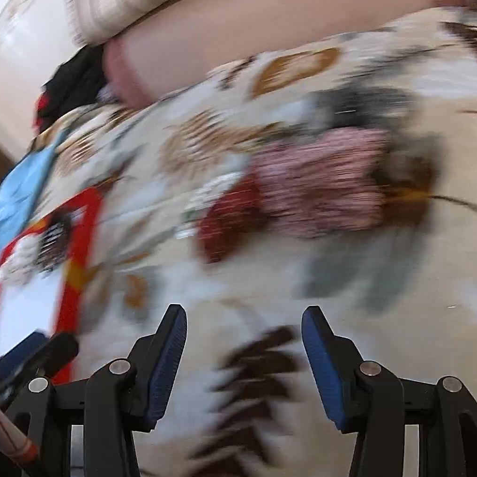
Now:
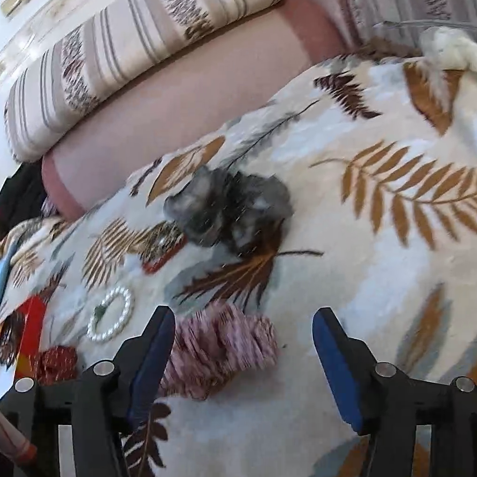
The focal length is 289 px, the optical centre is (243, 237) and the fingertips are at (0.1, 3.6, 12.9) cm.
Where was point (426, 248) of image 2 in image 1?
out of view
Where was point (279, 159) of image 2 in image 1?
[420, 91]
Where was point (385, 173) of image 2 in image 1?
out of view
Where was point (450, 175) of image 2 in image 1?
out of view
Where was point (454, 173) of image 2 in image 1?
out of view
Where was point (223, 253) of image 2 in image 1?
[363, 175]
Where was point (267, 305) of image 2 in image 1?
[422, 250]
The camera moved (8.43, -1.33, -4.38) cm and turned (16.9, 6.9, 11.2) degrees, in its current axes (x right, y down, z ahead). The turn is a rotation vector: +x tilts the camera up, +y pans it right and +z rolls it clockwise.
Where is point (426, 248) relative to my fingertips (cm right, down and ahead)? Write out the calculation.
Same point in image 1: out of view, so can't triangulate
Depth by eye: about 16.5 cm
Right of the camera: about 12.3 cm
Down from the camera: about 0.7 cm
Offset = (right, down, depth) - fingertips = (12.3, 0.7, 16.5) - (0.1, 3.6, 12.9) = (12.2, -2.9, 3.6) cm
Is that point where the fingertips would close? no
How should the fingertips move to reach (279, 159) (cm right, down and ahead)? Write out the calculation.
Same point in image 1: (420, 91)
Lens distortion: too large to triangulate
Depth by eye: about 32.7 cm
Right of the camera: about 4.2 cm
Down from the camera: about -9.2 cm
Offset = (right, down, depth) - fingertips = (4.2, -9.2, 32.7) - (0.1, 3.6, 12.9) = (4.1, -12.8, 19.8) cm
Is that point where the fingertips would close? no
